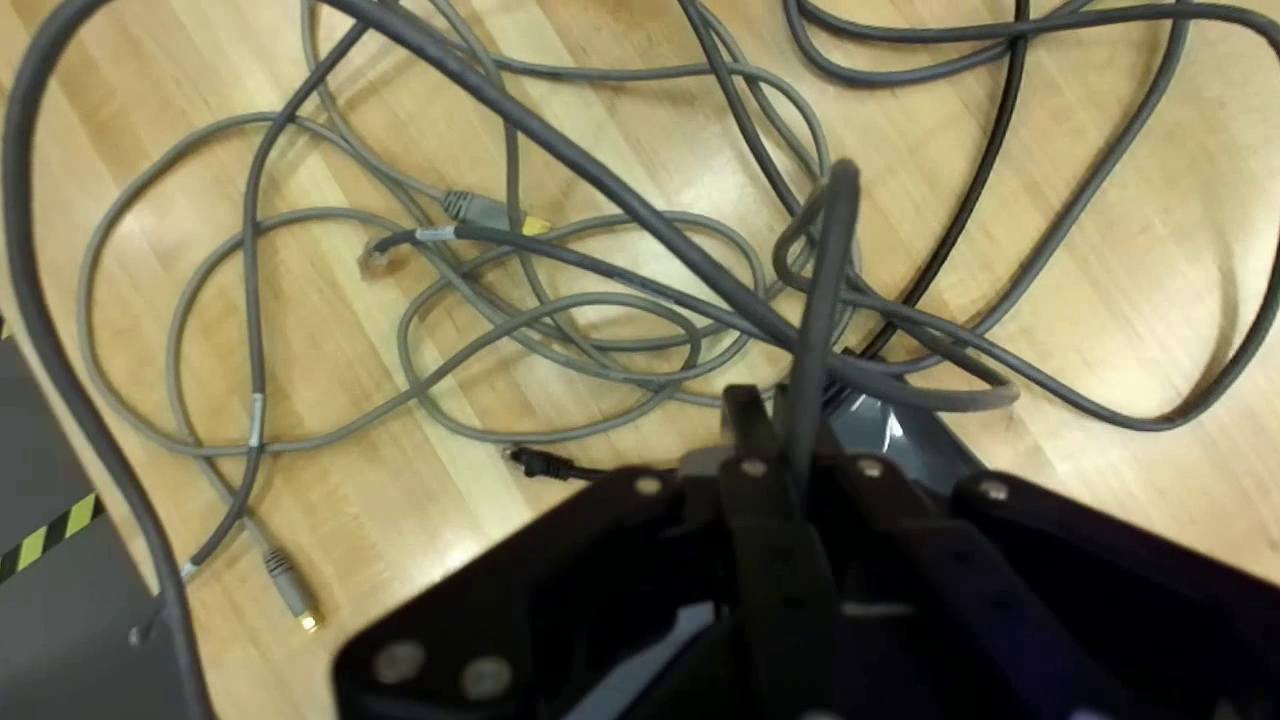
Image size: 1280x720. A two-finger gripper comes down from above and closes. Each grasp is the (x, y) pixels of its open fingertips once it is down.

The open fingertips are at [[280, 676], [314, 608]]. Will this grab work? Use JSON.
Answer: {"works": false, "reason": "finger_hits_object"}

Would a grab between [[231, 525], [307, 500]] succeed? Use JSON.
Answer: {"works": false, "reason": "slips"}

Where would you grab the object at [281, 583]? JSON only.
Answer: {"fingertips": [[266, 588], [312, 554]]}

